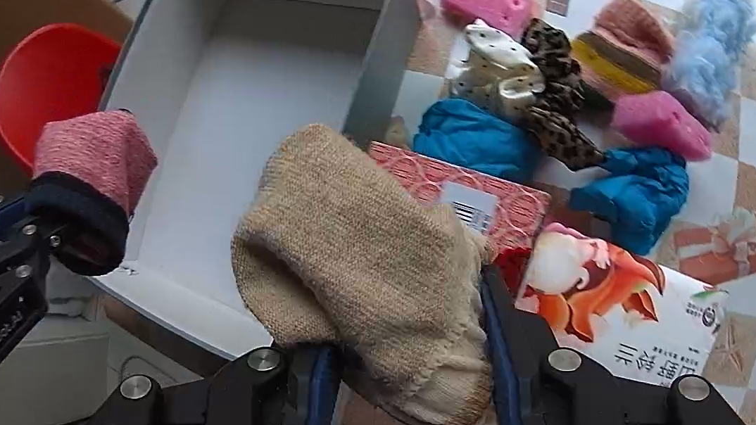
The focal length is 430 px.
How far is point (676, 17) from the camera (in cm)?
32.9
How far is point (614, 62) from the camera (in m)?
0.290
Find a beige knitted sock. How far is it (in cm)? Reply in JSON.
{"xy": [334, 251], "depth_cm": 7.9}
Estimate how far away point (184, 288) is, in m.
0.328
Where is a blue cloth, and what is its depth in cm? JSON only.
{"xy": [459, 134], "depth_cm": 28.2}
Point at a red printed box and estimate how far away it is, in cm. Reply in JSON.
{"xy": [506, 210], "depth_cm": 16.9}
